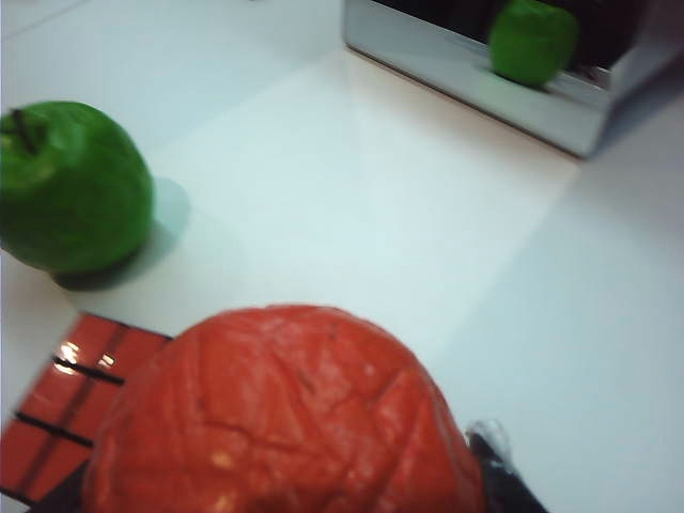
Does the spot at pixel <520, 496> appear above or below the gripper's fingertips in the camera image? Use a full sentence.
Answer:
In the camera image, the spot at pixel <520, 496> is below the gripper's fingertips.
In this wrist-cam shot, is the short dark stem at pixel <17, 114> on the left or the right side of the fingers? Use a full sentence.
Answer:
The lateral correction needed for the short dark stem at pixel <17, 114> is to the left.
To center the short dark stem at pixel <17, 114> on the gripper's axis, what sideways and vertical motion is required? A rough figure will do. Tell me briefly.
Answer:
You'd move 0.14 metres to the left and 0.02 metres up.
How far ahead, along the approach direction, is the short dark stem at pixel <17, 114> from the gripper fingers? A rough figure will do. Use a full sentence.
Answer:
The along-axis distance from the fingertips to the short dark stem at pixel <17, 114> works out to 0.15 metres.
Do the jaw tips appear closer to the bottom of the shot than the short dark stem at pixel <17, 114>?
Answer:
Yes.
